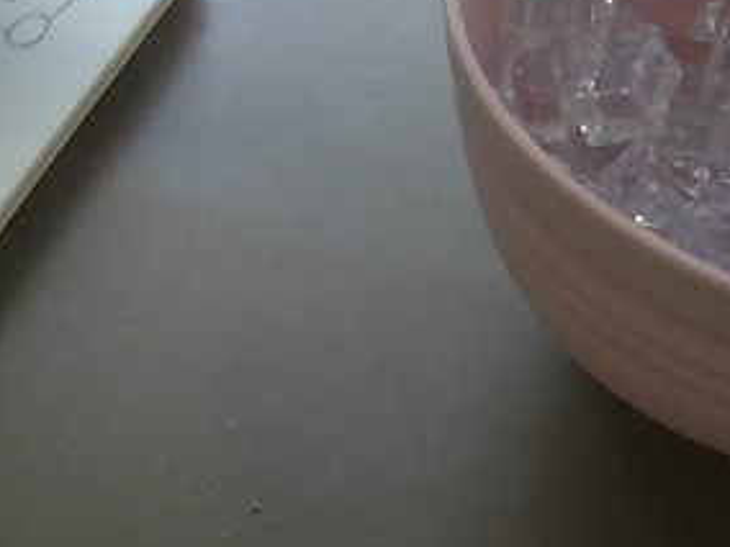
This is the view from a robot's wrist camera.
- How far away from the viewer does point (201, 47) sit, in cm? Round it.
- ~41 centimetres
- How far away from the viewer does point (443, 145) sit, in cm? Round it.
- ~38 centimetres
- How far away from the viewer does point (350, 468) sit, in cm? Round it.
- ~29 centimetres
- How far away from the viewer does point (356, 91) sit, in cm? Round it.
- ~40 centimetres
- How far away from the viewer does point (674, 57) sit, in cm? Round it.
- ~33 centimetres
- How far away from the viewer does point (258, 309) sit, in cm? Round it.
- ~32 centimetres
